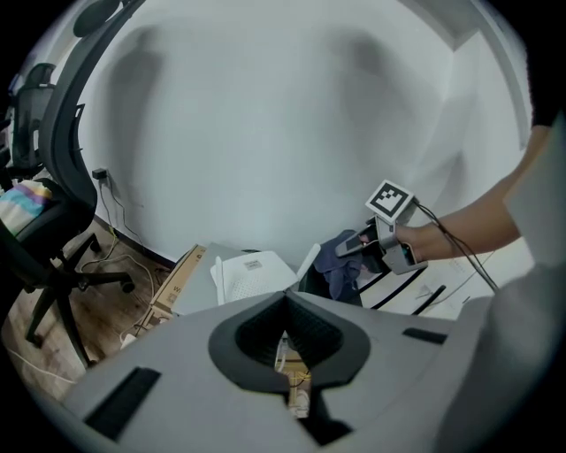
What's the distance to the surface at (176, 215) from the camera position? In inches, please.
15.3 inches
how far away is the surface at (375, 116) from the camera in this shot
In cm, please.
22.5 centimeters
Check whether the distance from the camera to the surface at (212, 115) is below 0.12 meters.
no
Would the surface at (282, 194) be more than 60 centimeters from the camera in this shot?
no
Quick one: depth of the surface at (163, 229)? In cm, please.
42.0 centimeters
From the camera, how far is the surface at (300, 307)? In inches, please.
3.3 inches
